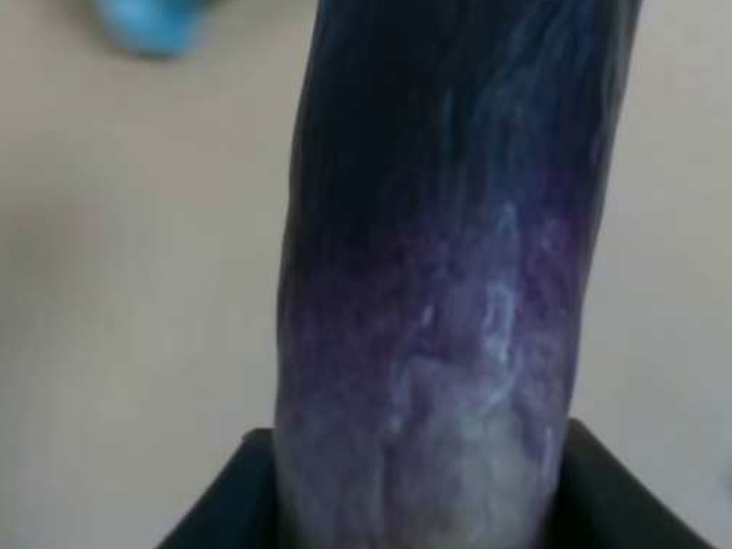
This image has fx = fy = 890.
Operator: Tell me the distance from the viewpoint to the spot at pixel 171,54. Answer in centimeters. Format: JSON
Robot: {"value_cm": 33.5}
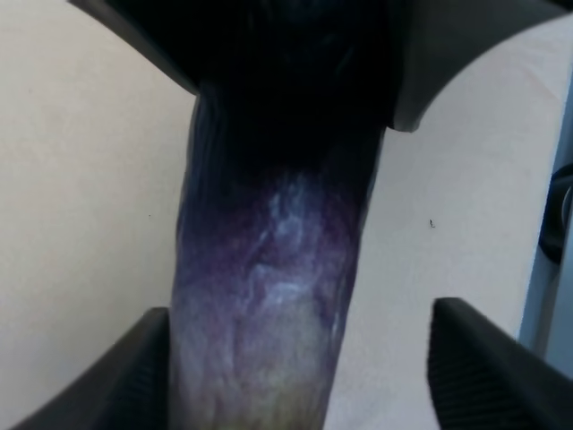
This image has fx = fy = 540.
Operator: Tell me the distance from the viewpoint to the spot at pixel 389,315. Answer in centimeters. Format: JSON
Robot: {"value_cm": 31.7}
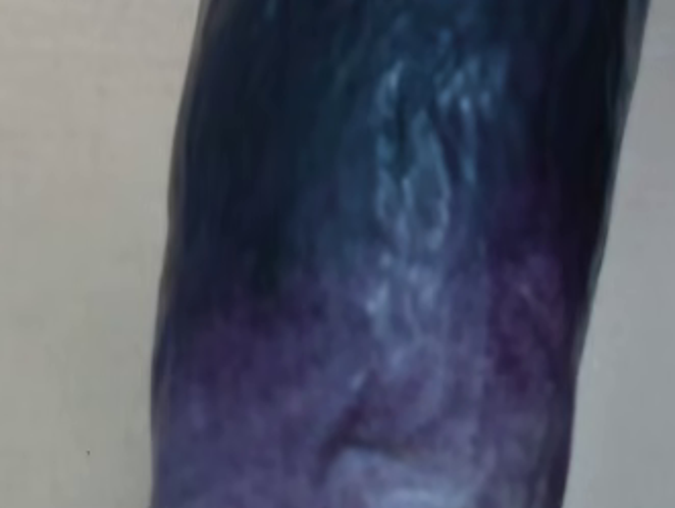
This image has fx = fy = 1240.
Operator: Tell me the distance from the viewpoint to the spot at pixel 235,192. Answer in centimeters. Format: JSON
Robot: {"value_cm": 7.9}
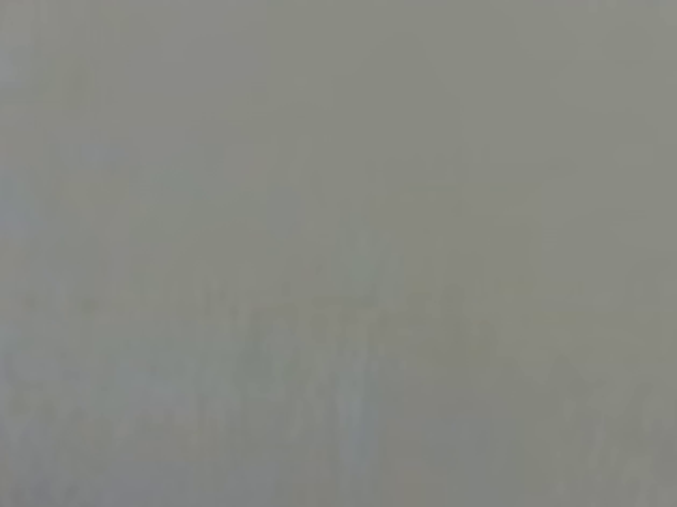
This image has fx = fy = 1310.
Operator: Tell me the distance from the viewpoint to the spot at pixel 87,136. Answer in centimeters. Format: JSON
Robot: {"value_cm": 45.4}
